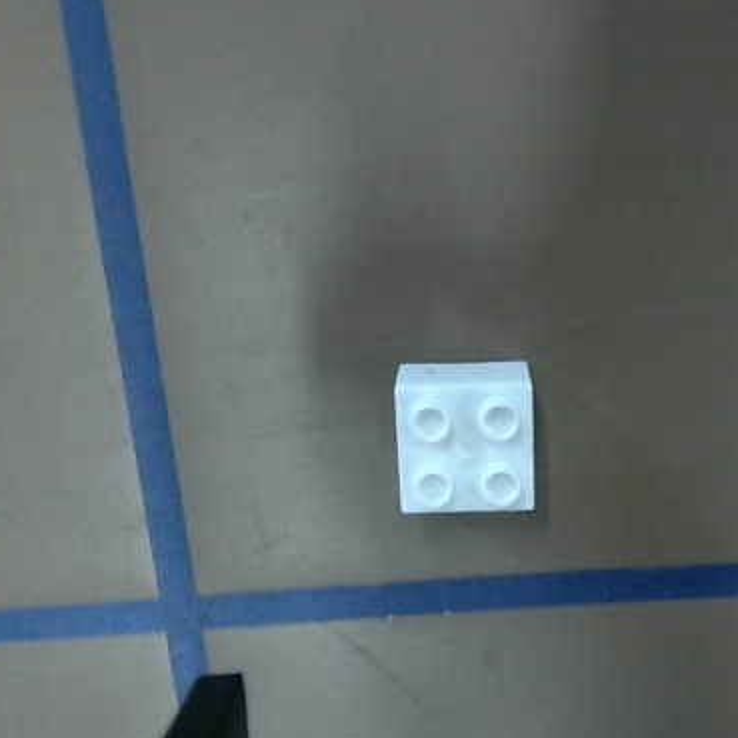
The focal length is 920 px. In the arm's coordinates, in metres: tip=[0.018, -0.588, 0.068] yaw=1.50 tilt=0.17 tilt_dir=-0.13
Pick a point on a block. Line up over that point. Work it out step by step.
Block: at (463, 415)
Where the gripper would land: (515, 520)
Error right in the picture ≈ -0.013 m
Error up in the picture ≈ 0.026 m
Picture right, in the arm's axes = (cos(yaw), sin(yaw)) = (cos(1.50), sin(1.50)) = (0.071, 0.997)
Picture up, in the arm's axes = (-sin(yaw), cos(yaw)) = (-0.997, 0.071)
Move = error right * picture right + error up * picture up = -0.013 * (0.071, 0.997) + 0.026 * (-0.997, 0.071) = (-0.027, -0.011) m
New position = tip + move = (0.018, -0.588) + (-0.027, -0.011) = (-0.009, -0.599) m
Distance to move = sqrt((-0.027)^2 + (-0.011)^2) = 0.029 m
Already lined up (within 0.02 m)? 0.029 >= 0.02, so no
